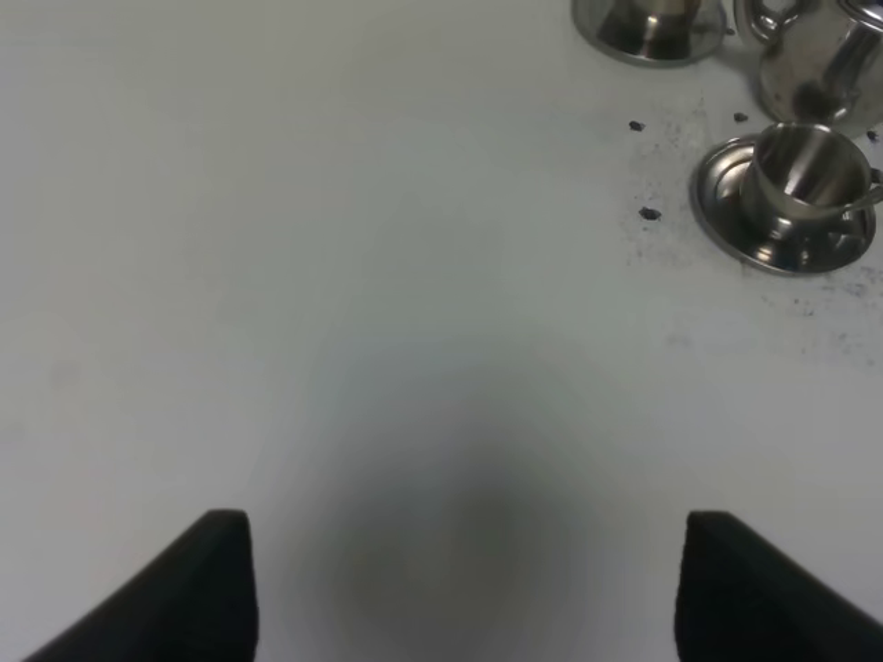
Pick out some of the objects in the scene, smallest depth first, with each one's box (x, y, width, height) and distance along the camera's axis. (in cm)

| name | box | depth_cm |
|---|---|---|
| metal cup | [741, 124, 142, 116] | 42.4 |
| metal teapot | [734, 0, 149, 135] | 43.7 |
| metal saucer | [691, 135, 185, 141] | 44.0 |
| metal saucer | [571, 0, 156, 68] | 50.4 |

